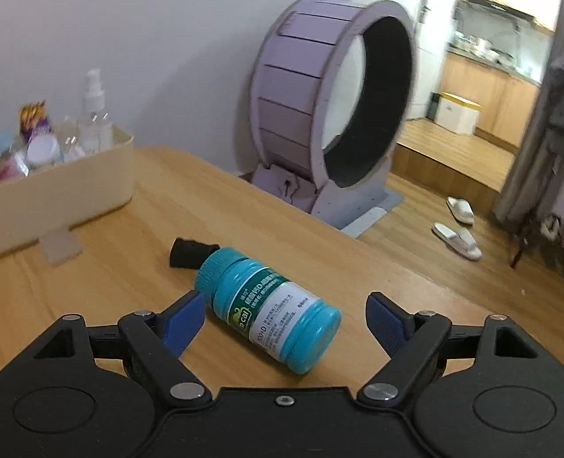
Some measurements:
Pixel <20, 159> — depth, in millimeters? No need to be exact. -> Approx. 221 mm
What is the distance between pixel <478, 269> and pixel <269, 124>, measured point to point, in millimeters? No need to be exact. -> Approx. 1020 mm
Which of pixel <536, 66> and pixel <269, 124> is at the greater distance from the camera? -> Pixel <536, 66>
From this vantage point, how far off is pixel <109, 87>, in millimeters? No need to be exact. -> Approx. 774 mm
Tell me the distance from the viewpoint to pixel <8, 269>. Measure in millimeters. No need to be exact. -> Approx. 211 mm
how far away is pixel <539, 43> from pixel <109, 87>
Measure in millimeters. No need to be exact. -> Approx. 3774 mm
How far into the scene is pixel <539, 43>, counting from the camera, in millimeters? No need to be exact. -> Approx. 2213 mm
Distance from pixel <20, 159> to pixel <536, 66>, in millimeters? No need to be exact. -> Approx. 3898 mm
